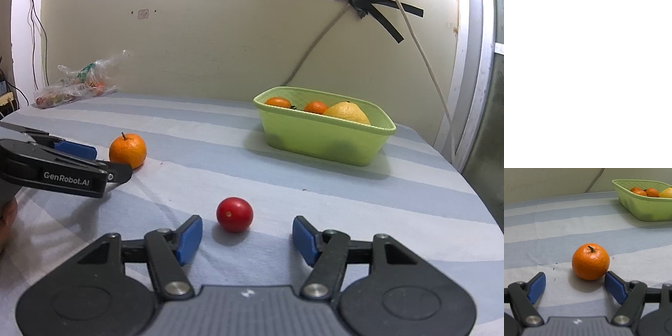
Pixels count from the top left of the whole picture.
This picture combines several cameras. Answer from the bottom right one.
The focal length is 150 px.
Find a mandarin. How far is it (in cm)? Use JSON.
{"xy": [590, 261], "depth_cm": 14.9}
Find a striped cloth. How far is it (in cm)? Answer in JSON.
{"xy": [513, 230], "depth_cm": 26.8}
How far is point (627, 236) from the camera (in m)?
0.233
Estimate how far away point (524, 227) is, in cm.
27.6
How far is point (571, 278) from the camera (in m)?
0.169
